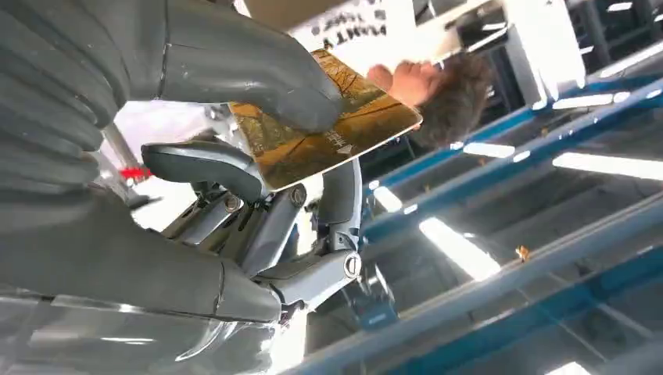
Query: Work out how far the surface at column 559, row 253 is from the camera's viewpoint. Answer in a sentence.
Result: From the viewpoint of this photo, the surface at column 559, row 253 is 2242 millimeters away.
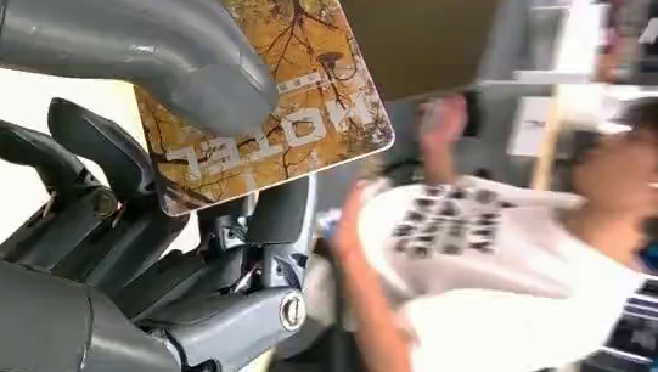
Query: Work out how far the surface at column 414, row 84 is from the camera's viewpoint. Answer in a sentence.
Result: From the viewpoint of this photo, the surface at column 414, row 84 is 389 millimeters away.
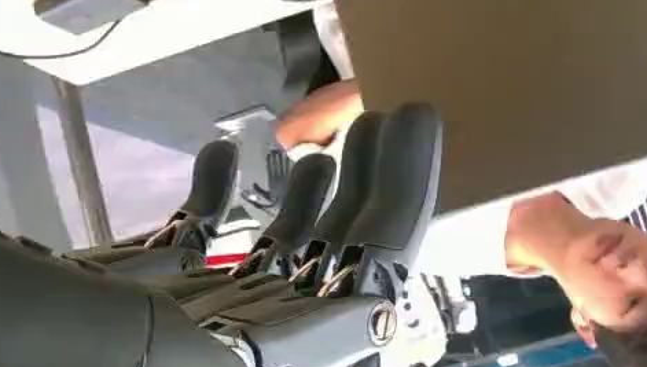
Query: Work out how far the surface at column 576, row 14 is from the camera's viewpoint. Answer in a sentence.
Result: From the viewpoint of this photo, the surface at column 576, row 14 is 278 millimeters away.
